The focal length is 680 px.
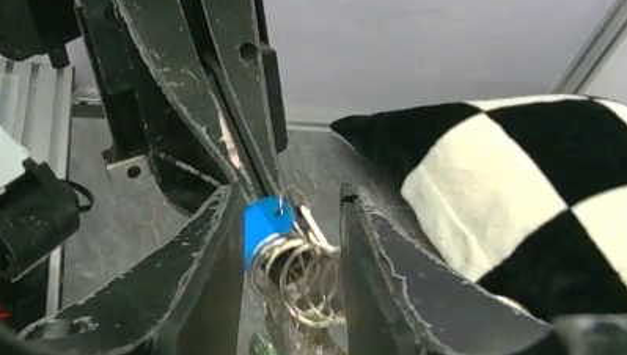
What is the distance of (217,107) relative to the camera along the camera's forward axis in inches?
9.36

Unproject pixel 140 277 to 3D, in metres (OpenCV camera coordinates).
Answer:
(-0.024, 0.014, 0.094)

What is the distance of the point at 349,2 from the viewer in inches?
33.32

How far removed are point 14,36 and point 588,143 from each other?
0.592m

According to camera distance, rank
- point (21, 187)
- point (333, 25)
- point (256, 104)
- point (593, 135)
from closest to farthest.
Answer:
point (256, 104), point (21, 187), point (593, 135), point (333, 25)

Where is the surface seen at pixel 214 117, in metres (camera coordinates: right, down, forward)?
(-0.035, -0.021, 0.237)

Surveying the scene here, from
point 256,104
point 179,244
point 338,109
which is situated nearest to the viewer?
point 179,244

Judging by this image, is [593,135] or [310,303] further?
[593,135]

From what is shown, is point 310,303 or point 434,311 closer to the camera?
point 434,311

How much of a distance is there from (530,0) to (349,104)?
28.5 centimetres

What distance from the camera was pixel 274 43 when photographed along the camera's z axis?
0.874 m

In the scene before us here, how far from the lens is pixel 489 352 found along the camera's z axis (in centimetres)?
6.8

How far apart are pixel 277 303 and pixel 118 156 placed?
0.108 m

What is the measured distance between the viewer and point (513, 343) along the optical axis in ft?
0.231

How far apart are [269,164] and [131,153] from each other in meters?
0.076

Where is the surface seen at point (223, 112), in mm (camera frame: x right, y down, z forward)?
(-32, -23, 239)

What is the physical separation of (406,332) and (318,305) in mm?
137

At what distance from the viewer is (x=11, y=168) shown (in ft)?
1.738

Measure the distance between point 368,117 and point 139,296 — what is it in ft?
2.511

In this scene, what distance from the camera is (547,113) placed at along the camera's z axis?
771 mm

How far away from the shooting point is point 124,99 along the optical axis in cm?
26.7

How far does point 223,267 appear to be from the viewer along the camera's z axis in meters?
0.109

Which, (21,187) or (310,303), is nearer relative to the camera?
(310,303)
